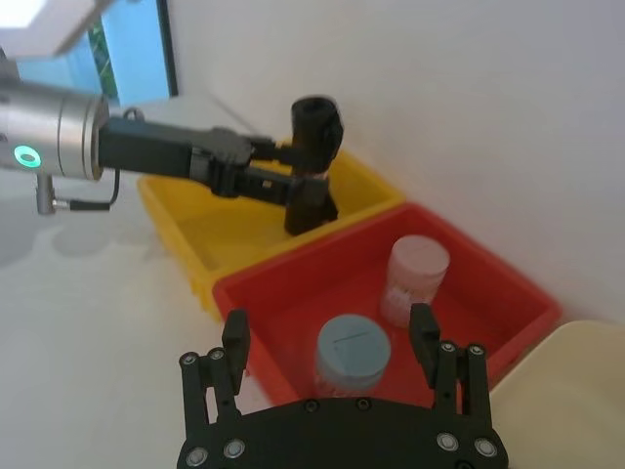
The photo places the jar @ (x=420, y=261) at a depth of 327 mm.
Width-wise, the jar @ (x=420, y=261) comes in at 43 mm.
